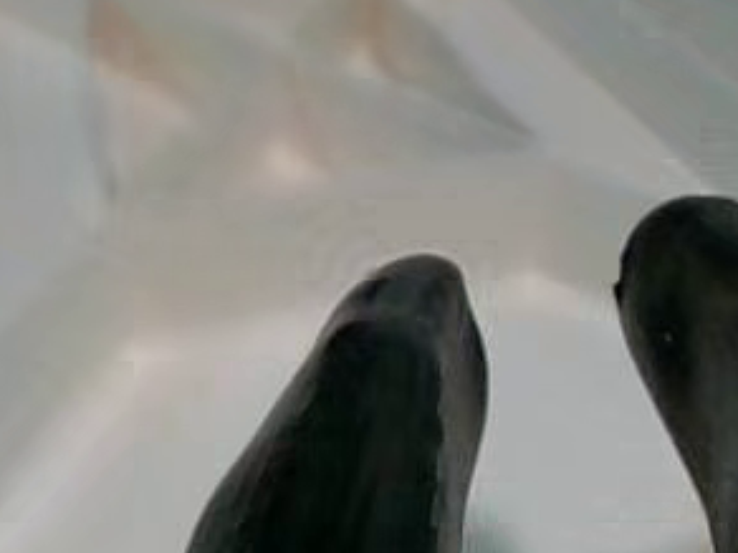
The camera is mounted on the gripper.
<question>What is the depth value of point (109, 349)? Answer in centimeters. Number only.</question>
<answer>21.6</answer>
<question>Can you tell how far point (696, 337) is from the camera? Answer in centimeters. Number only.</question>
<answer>8.3</answer>
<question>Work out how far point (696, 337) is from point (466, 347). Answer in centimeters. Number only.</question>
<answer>2.0</answer>
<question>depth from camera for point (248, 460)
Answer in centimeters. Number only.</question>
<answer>7.3</answer>
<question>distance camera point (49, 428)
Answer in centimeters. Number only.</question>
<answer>19.9</answer>
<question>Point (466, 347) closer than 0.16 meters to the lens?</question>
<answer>yes</answer>
